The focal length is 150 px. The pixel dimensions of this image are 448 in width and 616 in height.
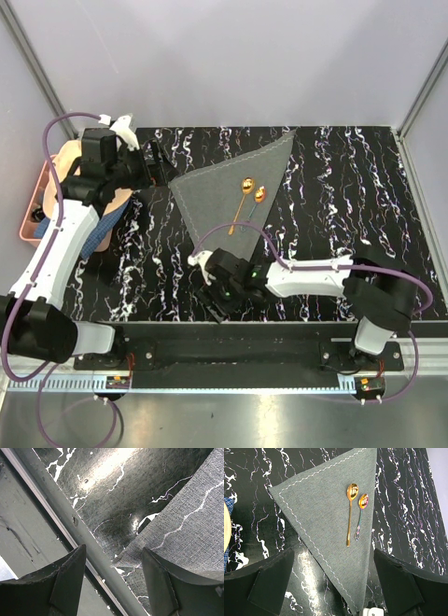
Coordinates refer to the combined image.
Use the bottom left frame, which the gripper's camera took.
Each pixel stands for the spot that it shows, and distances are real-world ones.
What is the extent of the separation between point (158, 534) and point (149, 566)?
38mm

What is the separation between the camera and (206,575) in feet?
0.463

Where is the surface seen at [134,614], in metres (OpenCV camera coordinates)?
(0.029, 0.106, 0.191)

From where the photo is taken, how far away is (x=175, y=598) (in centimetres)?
6.7

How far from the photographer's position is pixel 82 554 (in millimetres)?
134

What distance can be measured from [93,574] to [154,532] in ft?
0.320

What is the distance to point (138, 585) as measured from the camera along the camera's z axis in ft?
0.564

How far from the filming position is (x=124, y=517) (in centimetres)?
15.0

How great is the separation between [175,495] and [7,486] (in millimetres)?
198

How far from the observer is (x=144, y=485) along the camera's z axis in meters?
0.133

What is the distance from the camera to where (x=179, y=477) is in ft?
0.399

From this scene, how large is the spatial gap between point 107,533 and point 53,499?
76 millimetres

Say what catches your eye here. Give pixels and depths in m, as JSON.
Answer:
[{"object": "grey metal rail", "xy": [58, 522], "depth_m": 0.184}]

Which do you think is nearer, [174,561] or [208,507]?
[208,507]

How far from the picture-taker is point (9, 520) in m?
0.204

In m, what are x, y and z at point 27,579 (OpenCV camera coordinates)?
(-0.039, 0.022, 0.070)

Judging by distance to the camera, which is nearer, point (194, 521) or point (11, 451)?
point (194, 521)
